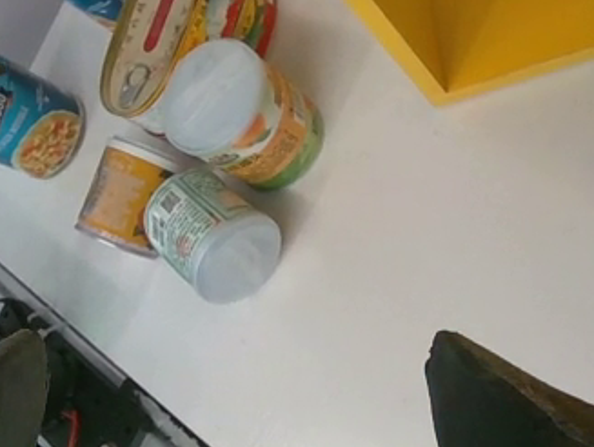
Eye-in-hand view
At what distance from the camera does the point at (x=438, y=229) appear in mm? Approximately 435 mm.
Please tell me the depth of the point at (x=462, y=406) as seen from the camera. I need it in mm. It's 126 mm away.
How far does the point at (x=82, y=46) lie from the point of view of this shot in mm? About 661 mm.
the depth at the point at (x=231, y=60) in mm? Roughly 438 mm.
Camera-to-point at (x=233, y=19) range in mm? Estimated at 501 mm.
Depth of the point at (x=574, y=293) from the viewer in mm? Somewhere near 386 mm.
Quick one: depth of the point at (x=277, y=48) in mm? Roughly 540 mm from the viewpoint.
